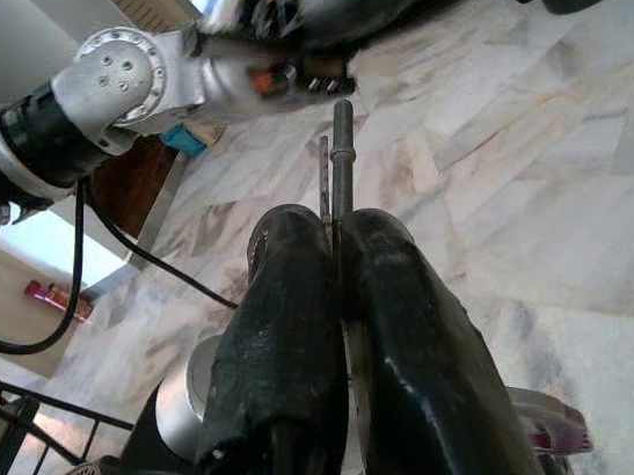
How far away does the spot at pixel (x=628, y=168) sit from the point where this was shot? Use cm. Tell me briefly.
From where the picture was taken, the spot at pixel (x=628, y=168) is about 86.6cm away.

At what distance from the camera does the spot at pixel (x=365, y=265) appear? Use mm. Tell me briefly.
Looking through the camera, the spot at pixel (x=365, y=265) is about 70mm away.

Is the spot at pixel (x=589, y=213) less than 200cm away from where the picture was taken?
yes

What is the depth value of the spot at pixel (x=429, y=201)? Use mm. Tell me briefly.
The range from the camera to the spot at pixel (x=429, y=201) is 1120mm.

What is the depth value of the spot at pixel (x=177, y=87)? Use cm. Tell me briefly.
Looking through the camera, the spot at pixel (x=177, y=87) is about 25.1cm away.

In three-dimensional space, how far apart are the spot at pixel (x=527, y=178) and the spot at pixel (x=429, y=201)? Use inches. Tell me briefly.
As the crow flies, the spot at pixel (x=527, y=178) to the spot at pixel (x=429, y=201) is 9.2in.

